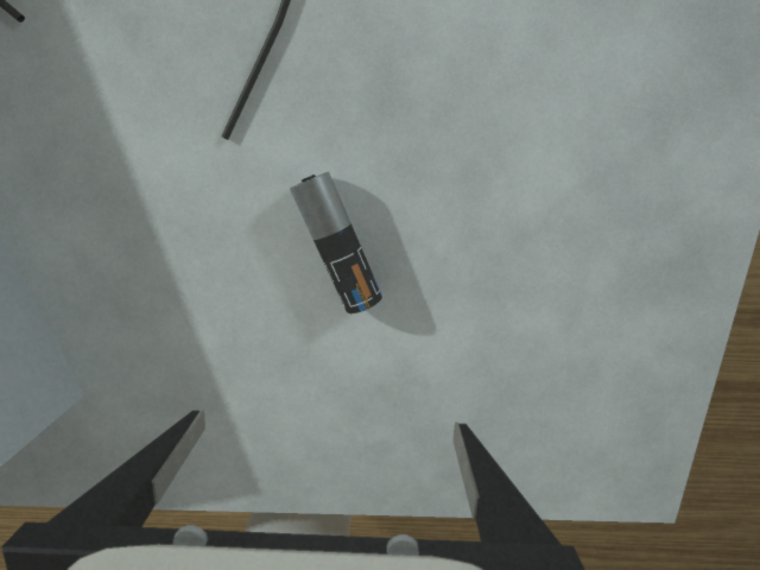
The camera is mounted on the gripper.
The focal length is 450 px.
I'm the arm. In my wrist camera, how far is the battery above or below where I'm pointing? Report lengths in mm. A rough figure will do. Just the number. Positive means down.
-31

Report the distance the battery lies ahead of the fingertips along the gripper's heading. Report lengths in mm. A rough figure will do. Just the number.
105

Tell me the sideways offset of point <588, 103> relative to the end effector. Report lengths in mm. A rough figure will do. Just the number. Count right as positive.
114

